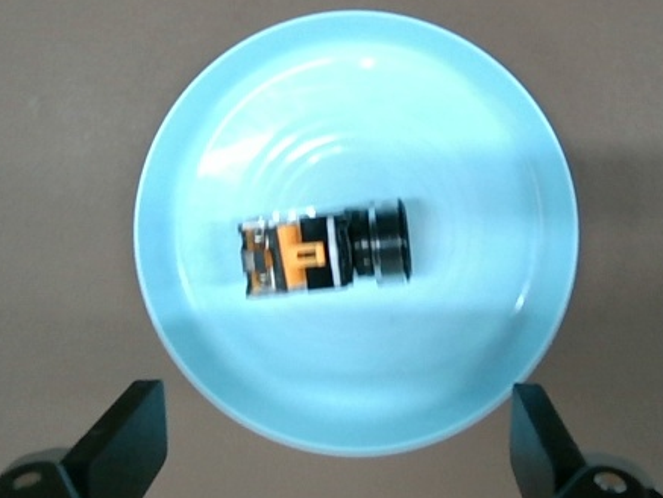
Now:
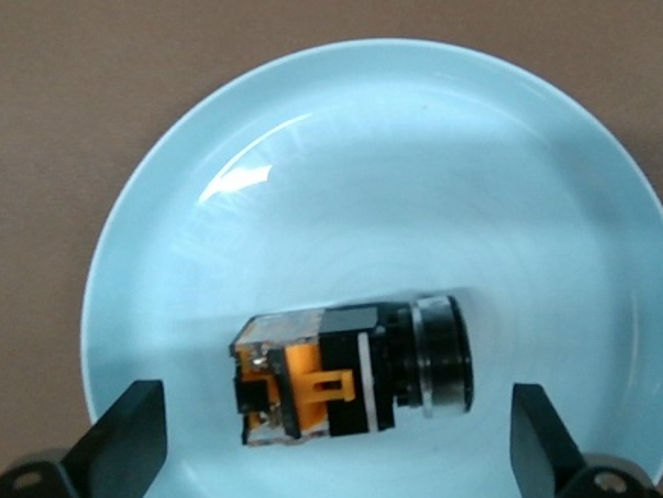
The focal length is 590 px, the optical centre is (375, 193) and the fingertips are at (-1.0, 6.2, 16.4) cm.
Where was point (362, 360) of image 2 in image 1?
[329, 236]
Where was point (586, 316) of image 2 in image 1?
[505, 220]
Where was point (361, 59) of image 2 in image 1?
[339, 26]
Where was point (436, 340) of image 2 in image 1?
[384, 228]
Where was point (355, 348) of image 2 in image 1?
[325, 227]
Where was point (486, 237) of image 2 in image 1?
[431, 162]
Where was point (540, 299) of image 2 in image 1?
[471, 206]
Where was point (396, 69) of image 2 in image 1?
[364, 33]
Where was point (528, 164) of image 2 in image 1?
[463, 107]
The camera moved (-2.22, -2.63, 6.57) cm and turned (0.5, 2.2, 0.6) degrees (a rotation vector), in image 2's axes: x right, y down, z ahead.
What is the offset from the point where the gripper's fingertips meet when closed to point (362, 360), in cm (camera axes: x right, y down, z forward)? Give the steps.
Same point in image 1: (329, 236)
Lens distortion: small
With the camera's turn undone = (329, 236) rotated by (-0.5, -2.2, -0.6) degrees = (307, 242)
Disparity in y = 242 − 360 = -118 px
Pixels from centre = 242 − 193 = 49 px
Depth = (focal length × move down − pixels from centre × move ahead) ÷ disparity = (590 × (-2.63) − 49 × 6.57) ÷ (-118) = (-1551.7 − 321.93) ÷ (-118) = -1873.63 ÷ (-118) = 15.9 cm
Right of the camera = (x − centre x) × depth ÷ focal length = (362 − 375) × 15.9 ÷ 590 = -0.4 cm
Down from the camera = (y − centre y) × depth ÷ focal length = (360 − 193) × 15.9 ÷ 590 = 4.5 cm
From the fingertips = (right, down, depth) − fingertips = (-0.4, 4.5, 15.9) − (-1.0, 6.2, 16.4) = (0.6, -1.7, -0.5) cm
If I closed now, would that point be between the fingertips? maybe
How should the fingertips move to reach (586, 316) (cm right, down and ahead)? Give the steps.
Same point in image 1: (505, 220)
Lens distortion: small
With the camera's turn undone = (505, 220) rotated by (-0.5, -2.2, -0.6) degrees = (482, 224)
Disparity in x = 482 − 586 = -104 px
Pixels from centre = 482 − 375 = 107 px
Depth = (focal length × move right − pixels from centre × move ahead) ÷ disparity = (590 × (-2.22) − 107 × 6.57) ÷ (-104) = (-1309.8 − 702.99) ÷ (-104) = -2012.79 ÷ (-104) = 19.4 cm
Right of the camera = (x − centre x) × depth ÷ focal length = (586 − 375) × 19.4 ÷ 590 = 6.9 cm
Down from the camera = (y − centre y) × depth ÷ focal length = (316 − 193) × 19.4 ÷ 590 = 4.0 cm
From the fingertips = (right, down, depth) − fingertips = (6.9, 4.0, 19.4) − (-1.0, 6.2, 16.4) = (7.9, -2.2, 3.0) cm
If I closed now, would that point be between the fingertips? no
